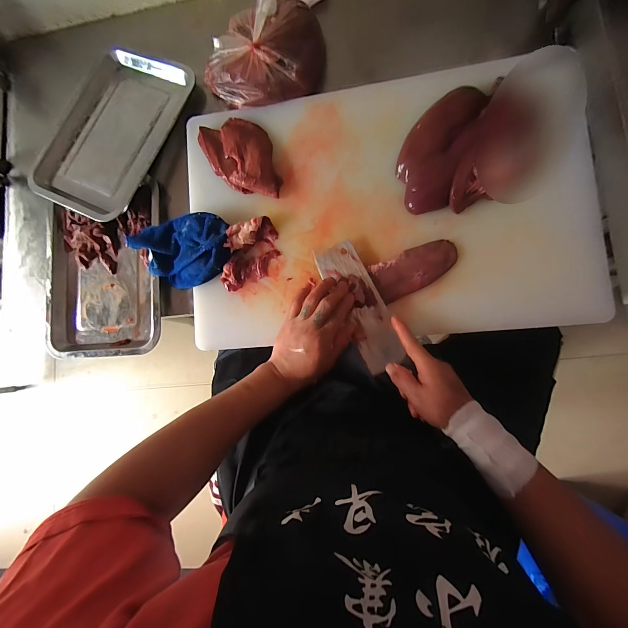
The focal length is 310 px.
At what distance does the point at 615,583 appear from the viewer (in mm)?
269

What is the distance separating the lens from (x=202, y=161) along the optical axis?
1.671ft

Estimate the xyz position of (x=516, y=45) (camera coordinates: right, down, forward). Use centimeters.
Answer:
(31.1, -41.3, 47.1)

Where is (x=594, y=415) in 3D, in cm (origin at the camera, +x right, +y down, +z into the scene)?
(105.7, 38.1, 115.7)

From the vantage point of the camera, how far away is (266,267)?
0.485m

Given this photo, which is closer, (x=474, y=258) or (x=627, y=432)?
(x=474, y=258)

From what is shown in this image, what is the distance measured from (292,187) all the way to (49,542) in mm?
485

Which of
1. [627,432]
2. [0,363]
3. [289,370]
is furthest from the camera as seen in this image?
[0,363]

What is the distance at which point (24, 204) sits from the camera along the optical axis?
1.888 feet

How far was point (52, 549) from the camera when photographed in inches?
9.02

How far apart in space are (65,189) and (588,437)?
1747 millimetres

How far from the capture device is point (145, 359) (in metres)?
1.333

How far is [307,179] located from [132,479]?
1.483 feet

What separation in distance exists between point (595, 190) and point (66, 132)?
2.783ft

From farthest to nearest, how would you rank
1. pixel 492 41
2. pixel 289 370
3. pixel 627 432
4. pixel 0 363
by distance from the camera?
pixel 0 363 > pixel 627 432 > pixel 492 41 > pixel 289 370

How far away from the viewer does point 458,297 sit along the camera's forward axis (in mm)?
446

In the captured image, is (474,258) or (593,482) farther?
(593,482)

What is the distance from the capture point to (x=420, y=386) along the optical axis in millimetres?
387

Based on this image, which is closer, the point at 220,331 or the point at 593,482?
the point at 220,331

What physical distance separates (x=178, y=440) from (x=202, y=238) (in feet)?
0.963

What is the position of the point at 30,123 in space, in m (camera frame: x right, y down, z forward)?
(-0.565, -0.379, 0.611)

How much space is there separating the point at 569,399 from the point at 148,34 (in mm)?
1689

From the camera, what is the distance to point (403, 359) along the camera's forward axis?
1.401 ft
